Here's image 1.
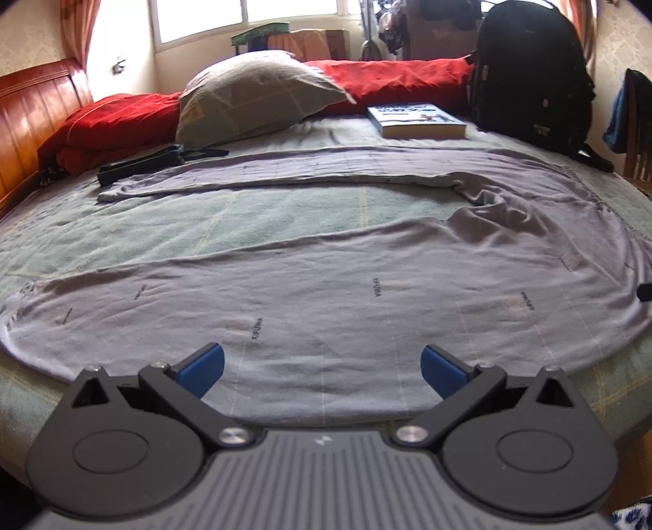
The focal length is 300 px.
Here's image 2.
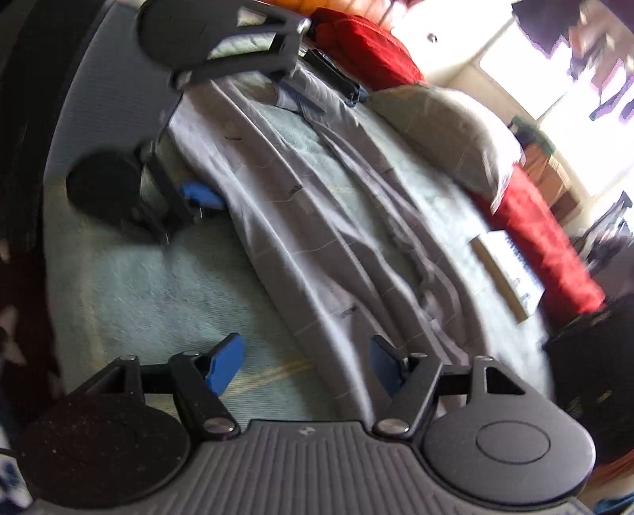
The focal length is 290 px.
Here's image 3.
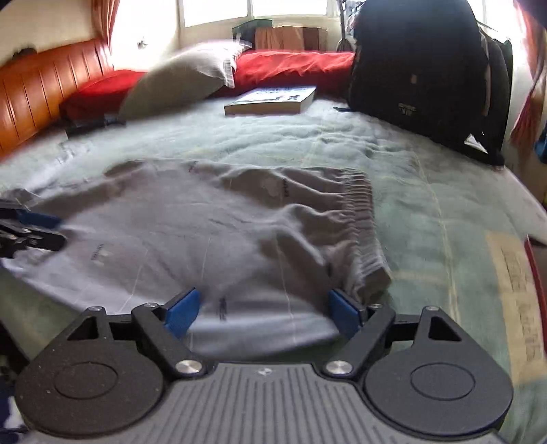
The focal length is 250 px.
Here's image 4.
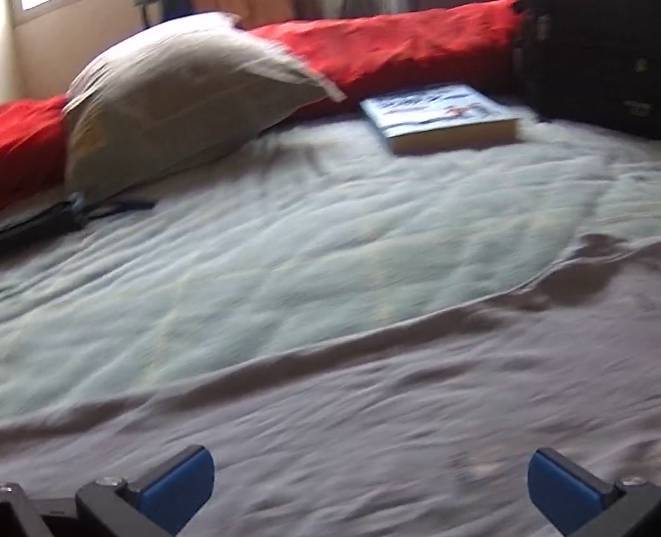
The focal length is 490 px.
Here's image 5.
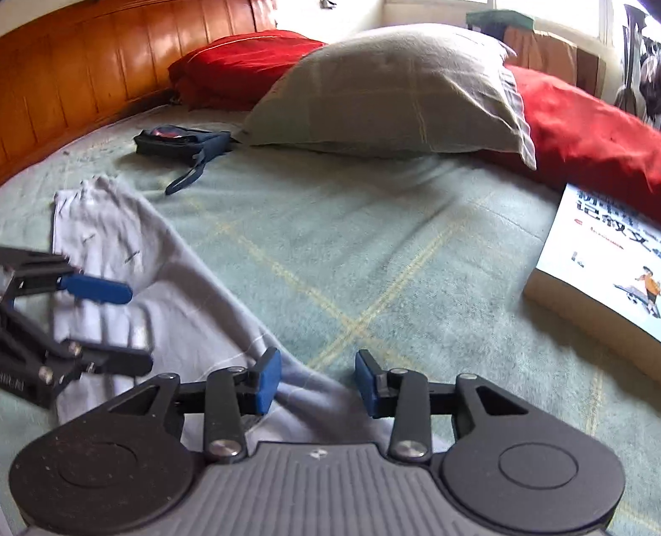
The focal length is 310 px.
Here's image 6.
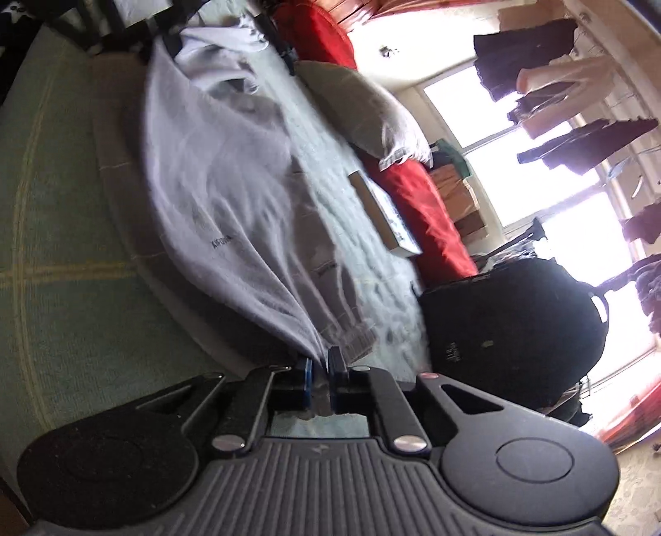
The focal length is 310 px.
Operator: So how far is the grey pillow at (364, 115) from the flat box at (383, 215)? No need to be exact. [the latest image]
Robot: around 341 mm
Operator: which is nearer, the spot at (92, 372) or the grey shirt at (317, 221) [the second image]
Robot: the spot at (92, 372)
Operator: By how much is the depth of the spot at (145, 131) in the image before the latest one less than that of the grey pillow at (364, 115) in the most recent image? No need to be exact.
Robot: 285 mm
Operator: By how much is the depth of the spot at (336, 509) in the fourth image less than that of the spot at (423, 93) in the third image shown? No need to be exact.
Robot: 204 mm
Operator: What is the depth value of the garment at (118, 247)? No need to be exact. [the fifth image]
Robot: around 246 mm
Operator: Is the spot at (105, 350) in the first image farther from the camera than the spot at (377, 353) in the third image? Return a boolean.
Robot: true
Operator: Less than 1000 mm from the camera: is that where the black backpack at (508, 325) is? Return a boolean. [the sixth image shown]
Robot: true
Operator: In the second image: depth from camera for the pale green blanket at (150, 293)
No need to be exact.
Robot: around 149 mm
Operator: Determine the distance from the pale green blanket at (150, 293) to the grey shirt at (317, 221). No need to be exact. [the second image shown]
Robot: around 143 mm
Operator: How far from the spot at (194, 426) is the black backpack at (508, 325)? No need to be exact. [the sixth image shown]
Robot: around 633 mm
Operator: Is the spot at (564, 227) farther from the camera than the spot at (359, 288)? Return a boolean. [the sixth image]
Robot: true
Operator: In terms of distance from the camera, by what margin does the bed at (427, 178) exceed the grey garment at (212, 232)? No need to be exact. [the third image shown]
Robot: around 81 mm
